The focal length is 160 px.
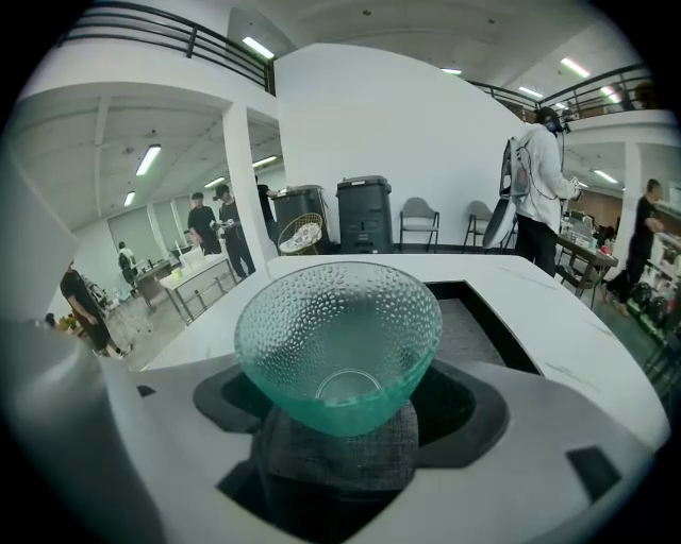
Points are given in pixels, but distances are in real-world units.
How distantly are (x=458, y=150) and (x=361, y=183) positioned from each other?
1.597m

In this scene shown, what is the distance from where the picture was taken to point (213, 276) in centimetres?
143.5

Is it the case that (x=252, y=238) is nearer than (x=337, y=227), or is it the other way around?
(x=252, y=238)

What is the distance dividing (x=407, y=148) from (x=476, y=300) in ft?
8.125

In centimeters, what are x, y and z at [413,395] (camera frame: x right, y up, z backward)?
(3.6, -6.3, -6.5)

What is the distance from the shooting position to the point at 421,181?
193.3cm

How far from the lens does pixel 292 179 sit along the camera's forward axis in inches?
95.00

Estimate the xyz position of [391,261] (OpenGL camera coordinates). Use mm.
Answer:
(108, 19, -344)

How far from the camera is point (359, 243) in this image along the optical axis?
181.0 cm

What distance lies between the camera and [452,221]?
2014 millimetres

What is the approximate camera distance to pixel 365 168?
2.074 meters

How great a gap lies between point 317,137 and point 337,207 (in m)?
1.153

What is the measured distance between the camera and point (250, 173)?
171.3cm

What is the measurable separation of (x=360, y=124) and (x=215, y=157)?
145.97 inches

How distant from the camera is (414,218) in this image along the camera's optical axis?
2143mm

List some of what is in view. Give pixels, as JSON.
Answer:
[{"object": "cup", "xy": [337, 340]}]

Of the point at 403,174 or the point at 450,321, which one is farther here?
the point at 403,174

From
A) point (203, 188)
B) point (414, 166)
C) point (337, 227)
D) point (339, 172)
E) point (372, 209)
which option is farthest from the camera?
point (203, 188)
